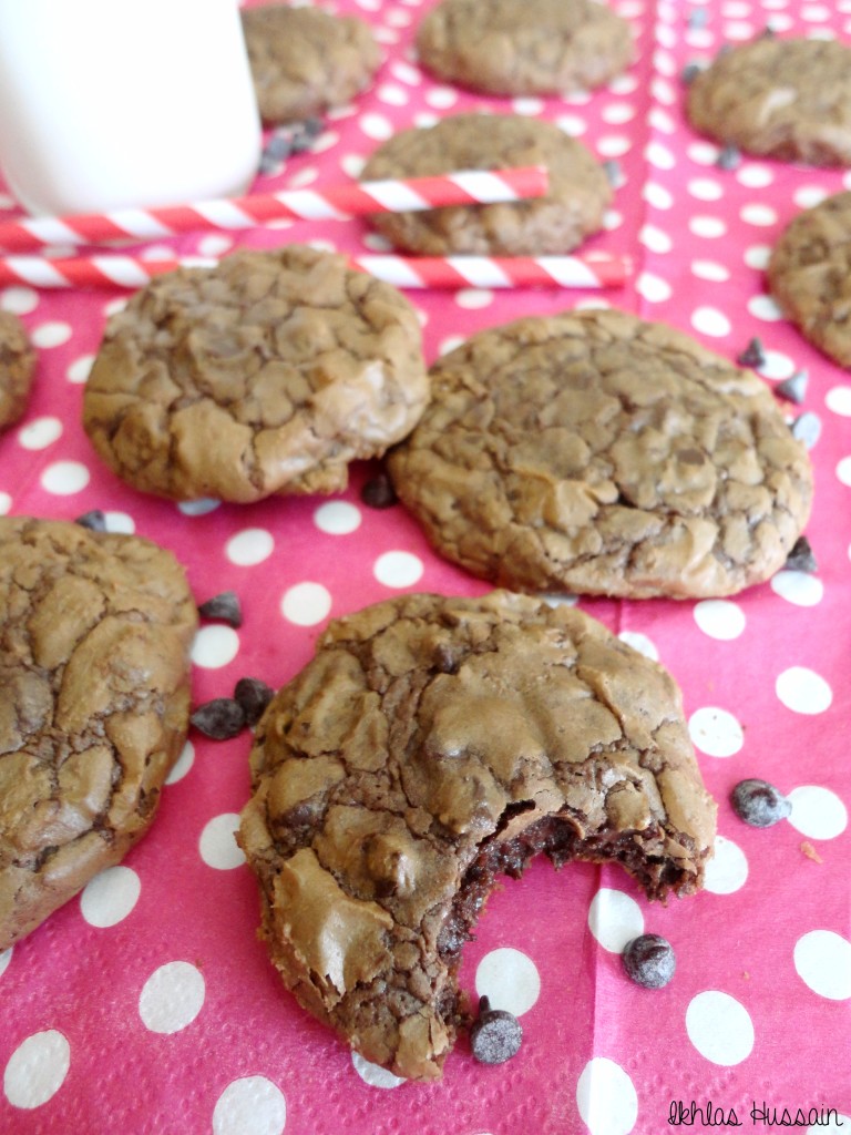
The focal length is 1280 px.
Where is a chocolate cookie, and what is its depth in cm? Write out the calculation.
Location: (453, 800)
Opposite edges: (273, 950), (633, 651)
Size in the image = sqrt((633 - 273)^2 + (950 - 651)^2) = 468 px
True size: about 7.0 cm
Depth = focal length * true size / size in the image = 1280 * 7.0 / 468 = 19.1 cm
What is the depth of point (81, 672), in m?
0.20
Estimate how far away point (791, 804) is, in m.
0.21
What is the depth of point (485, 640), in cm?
20.4
